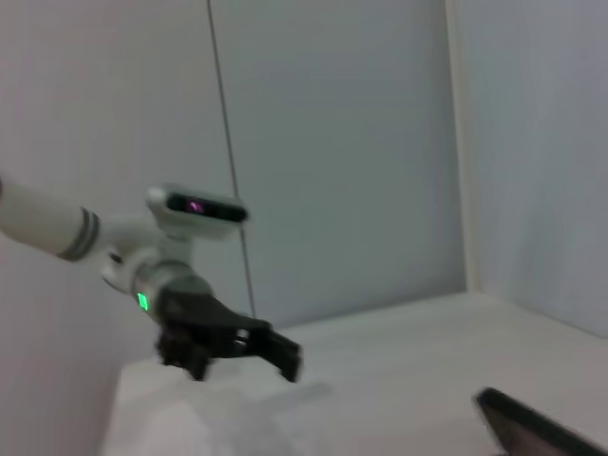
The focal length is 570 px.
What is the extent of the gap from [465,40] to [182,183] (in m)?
0.445

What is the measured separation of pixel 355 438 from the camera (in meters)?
0.570

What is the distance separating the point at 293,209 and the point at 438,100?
279 millimetres

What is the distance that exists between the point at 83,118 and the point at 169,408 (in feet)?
1.259

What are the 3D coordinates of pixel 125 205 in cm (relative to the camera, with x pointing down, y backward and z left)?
(-3.2, -77.9, 24.9)

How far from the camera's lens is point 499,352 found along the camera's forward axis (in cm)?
73.1

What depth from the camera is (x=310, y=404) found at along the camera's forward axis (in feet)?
2.122

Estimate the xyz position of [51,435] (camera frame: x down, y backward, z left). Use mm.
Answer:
(283, -796, 355)

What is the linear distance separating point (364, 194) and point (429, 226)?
12.6 cm

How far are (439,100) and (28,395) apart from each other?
2.357ft

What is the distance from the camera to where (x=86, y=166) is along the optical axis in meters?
0.760

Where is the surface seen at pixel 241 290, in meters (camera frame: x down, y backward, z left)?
(0.090, -0.850, 0.102)

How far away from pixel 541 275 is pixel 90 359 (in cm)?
62.6

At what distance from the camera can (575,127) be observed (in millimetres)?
656

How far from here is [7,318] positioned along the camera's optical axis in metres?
0.753

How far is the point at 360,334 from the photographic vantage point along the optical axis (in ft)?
2.736

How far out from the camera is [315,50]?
0.822 metres

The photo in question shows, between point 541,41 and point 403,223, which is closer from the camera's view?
point 541,41

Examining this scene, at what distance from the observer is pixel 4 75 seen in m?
0.718
